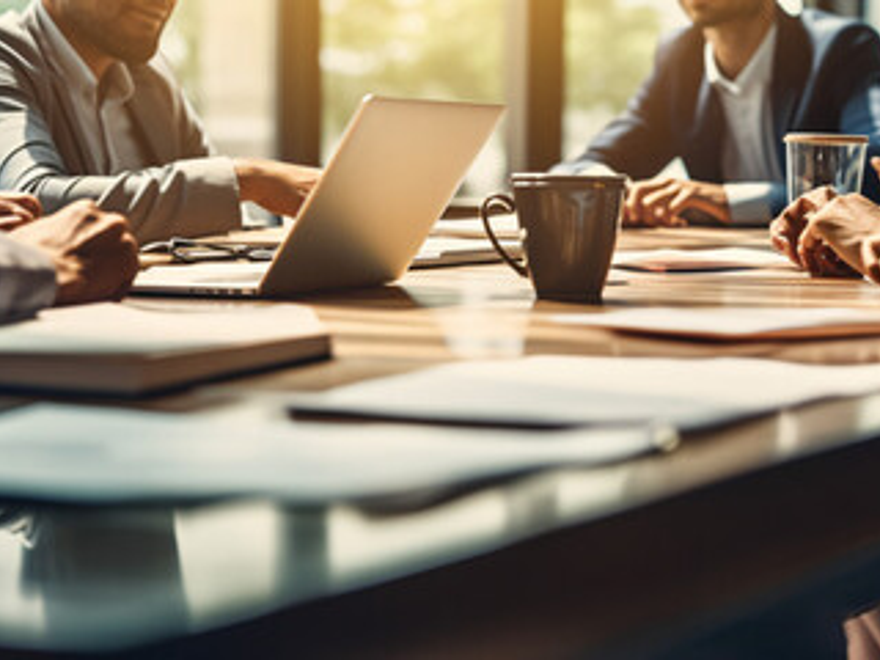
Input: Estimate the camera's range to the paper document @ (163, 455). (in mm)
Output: 787 mm.
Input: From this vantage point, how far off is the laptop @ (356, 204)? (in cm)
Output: 131.7 cm.
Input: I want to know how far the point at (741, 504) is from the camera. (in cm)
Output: 77.0 cm.
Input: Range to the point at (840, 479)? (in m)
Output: 0.810 m.
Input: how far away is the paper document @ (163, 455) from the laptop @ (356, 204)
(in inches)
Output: 21.4 in.
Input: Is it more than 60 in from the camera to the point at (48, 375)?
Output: Nope.
